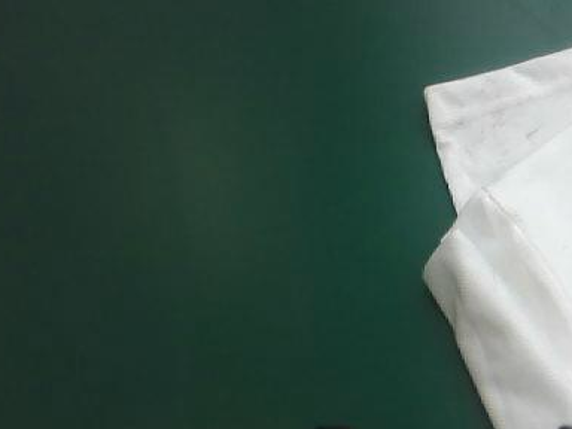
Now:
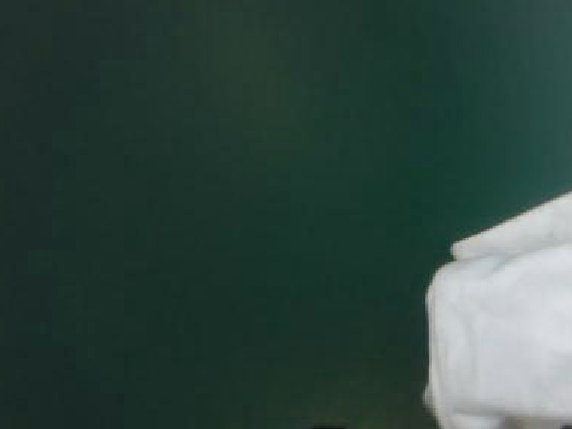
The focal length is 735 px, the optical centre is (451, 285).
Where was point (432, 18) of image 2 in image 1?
[424, 17]
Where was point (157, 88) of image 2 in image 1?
[240, 45]
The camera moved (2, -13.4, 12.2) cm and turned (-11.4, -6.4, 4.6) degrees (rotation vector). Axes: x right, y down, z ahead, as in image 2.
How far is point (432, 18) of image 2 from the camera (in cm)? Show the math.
In image 1: (424, 17)
Lens distortion: small
Corrected for the turn = (424, 17) rotated by (11.4, 6.4, -4.6) degrees = (478, -164)
Shift in y = -164 − 18 = -182 px
Pixels from centre = -164 − 285 = -449 px
Depth = (focal length × move down − pixels from centre × move ahead) ÷ shift = (735 × (-13.4) − (-449) × 12.2) ÷ (-182) = (-9849 − (-5477.8)) ÷ (-182) = -4371.2 ÷ (-182) = 24.0 cm
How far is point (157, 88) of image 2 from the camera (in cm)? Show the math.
In image 1: (240, 45)
Lens distortion: small
Corrected for the turn = (240, 45) rotated by (11.4, 6.4, -4.6) degrees = (287, -104)
Shift in y = -104 − 88 = -192 px
Pixels from centre = -104 − 285 = -389 px
Depth = (focal length × move down − pixels from centre × move ahead) ÷ shift = (735 × (-13.4) − (-389) × 12.2) ÷ (-192) = (-9849 − (-4745.8)) ÷ (-192) = -5103.2 ÷ (-192) = 26.6 cm
